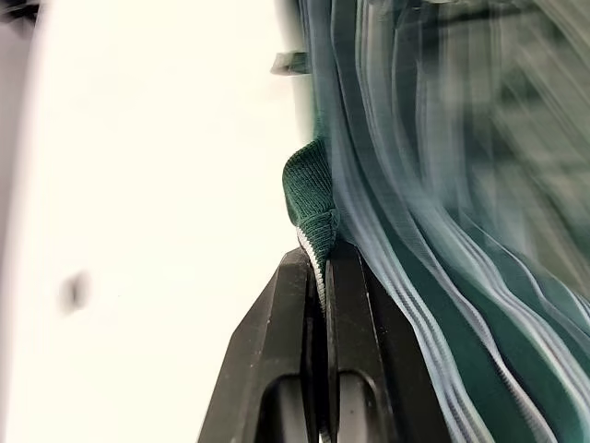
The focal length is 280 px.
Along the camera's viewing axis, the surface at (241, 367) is 6 centimetres out.
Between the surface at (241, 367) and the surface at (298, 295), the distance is 2 centimetres.
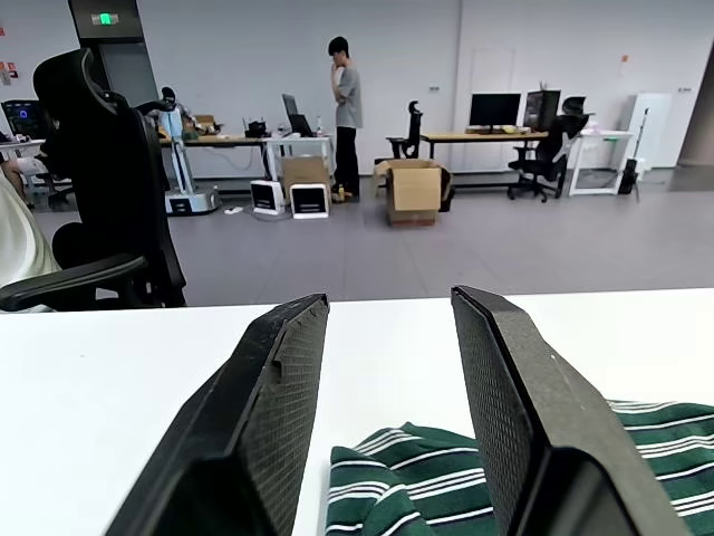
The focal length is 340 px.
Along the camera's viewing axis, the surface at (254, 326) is 7 centimetres out.
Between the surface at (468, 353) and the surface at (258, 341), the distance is 5 centimetres.
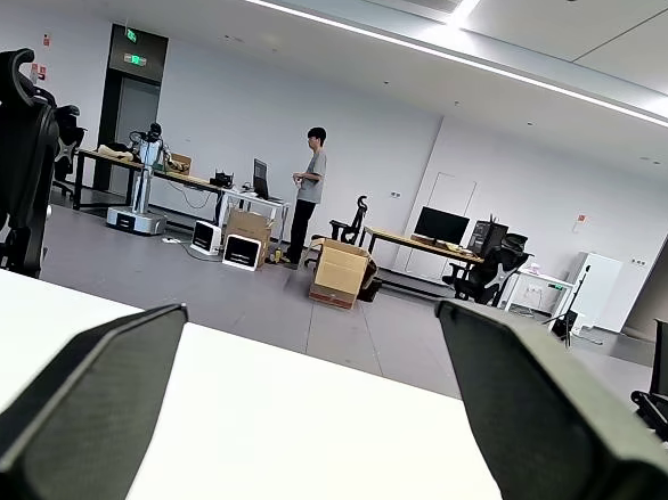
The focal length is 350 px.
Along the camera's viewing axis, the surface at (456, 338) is 9 centimetres out.
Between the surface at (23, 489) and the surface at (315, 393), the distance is 38 centimetres.
